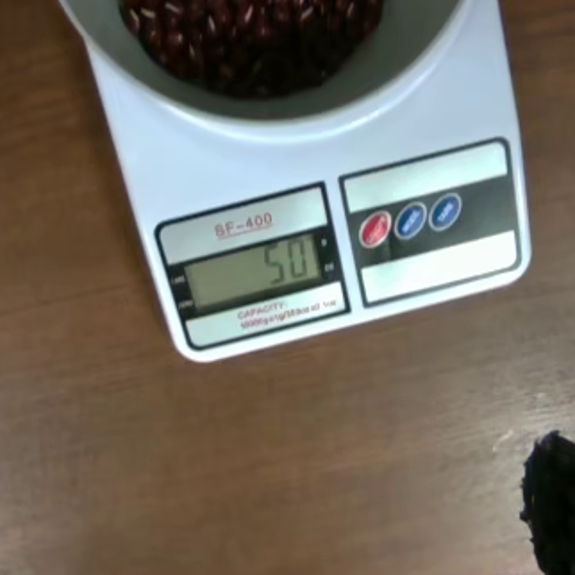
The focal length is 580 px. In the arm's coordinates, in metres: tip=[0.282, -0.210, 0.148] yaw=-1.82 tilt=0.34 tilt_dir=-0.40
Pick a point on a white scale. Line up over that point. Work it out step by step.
White scale: pixel (313, 236)
Going straight down, the gripper lands at: (244, 300)
Offset right in the picture ≈ 0.026 m
Offset up in the picture ≈ 0.026 m
Picture right, in the arm's axes = (cos(yaw), sin(yaw)) = (cos(-1.82), sin(-1.82)) = (-0.247, -0.969)
Picture up, in the arm's axes = (-sin(yaw), cos(yaw)) = (0.969, -0.247)
Move = offset right × picture right + offset up × picture up = 0.026 × (-0.247, -0.969) + 0.026 × (0.969, -0.247) = (0.019, -0.032) m
Goal = tip + move = (0.282, -0.210) + (0.019, -0.032) = (0.301, -0.242) m
Length of the move = √(0.019² + (-0.032)²) = 0.037 m
Already lined up (within 0.02 m)? 0.037 ≥ 0.02, so no
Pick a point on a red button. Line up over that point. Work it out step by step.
Red button: pixel (377, 224)
Going straight down, the gripper lands at: (244, 300)
Offset right in the picture ≈ 0.052 m
Offset up in the picture ≈ 0.031 m
Picture right, in the arm's axes = (cos(yaw), sin(yaw)) = (cos(-1.82), sin(-1.82)) = (-0.247, -0.969)
Picture up, in the arm's axes = (-sin(yaw), cos(yaw)) = (0.969, -0.247)
Move = offset right × picture right + offset up × picture up = 0.052 × (-0.247, -0.969) + 0.031 × (0.969, -0.247) = (0.017, -0.058) m
Goal = tip + move = (0.282, -0.210) + (0.017, -0.058) = (0.299, -0.268) m
Length of the move = √(0.017² + (-0.058)²) = 0.060 m
Already lined up (within 0.02 m)? 0.060 ≥ 0.02, so no
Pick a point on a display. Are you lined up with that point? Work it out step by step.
Display: pixel (277, 265)
Going straight down, the gripper lands at: (244, 300)
Offset right in the picture ≈ 0.013 m
Offset up in the picture ≈ 0.015 m
Picture right, in the arm's axes = (cos(yaw), sin(yaw)) = (cos(-1.82), sin(-1.82)) = (-0.247, -0.969)
Picture up, in the arm's axes = (-sin(yaw), cos(yaw)) = (0.969, -0.247)
Move = offset right × picture right + offset up × picture up = 0.013 × (-0.247, -0.969) + 0.015 × (0.969, -0.247) = (0.011, -0.016) m
Goal = tip + move = (0.282, -0.210) + (0.011, -0.016) = (0.293, -0.226) m
Length of the move = √(0.011² + (-0.016)²) = 0.019 m
Lined up (within 0.02 m)? 0.019 < 0.02, so yes
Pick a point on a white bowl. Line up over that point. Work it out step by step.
White bowl: pixel (393, 59)
Going straight down, the gripper lands at: (244, 300)
Offset right in the picture ≈ 0.041 m
Offset up in the picture ≈ 0.083 m
Picture right, in the arm's axes = (cos(yaw), sin(yaw)) = (cos(-1.82), sin(-1.82)) = (-0.247, -0.969)
Picture up, in the arm's axes = (-sin(yaw), cos(yaw)) = (0.969, -0.247)
Move = offset right × picture right + offset up × picture up = 0.041 × (-0.247, -0.969) + 0.083 × (0.969, -0.247) = (0.070, -0.060) m
Goal = tip + move = (0.282, -0.210) + (0.070, -0.060) = (0.352, -0.270) m
Length of the move = √(0.070² + (-0.060)²) = 0.092 m
Already lined up (within 0.02 m)? 0.092 ≥ 0.02, so no
